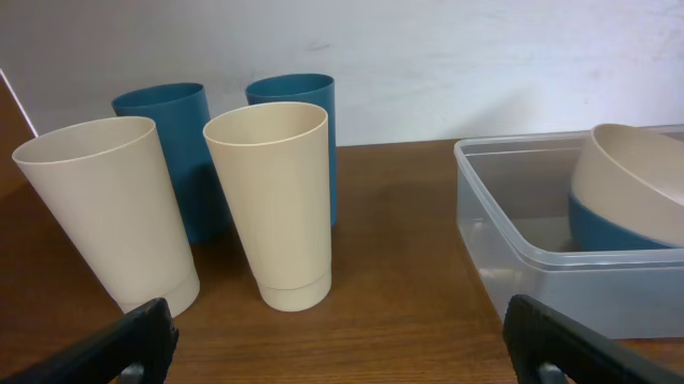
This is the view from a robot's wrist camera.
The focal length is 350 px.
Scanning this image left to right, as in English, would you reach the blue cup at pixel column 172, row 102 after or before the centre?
before
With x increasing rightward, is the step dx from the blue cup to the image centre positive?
yes
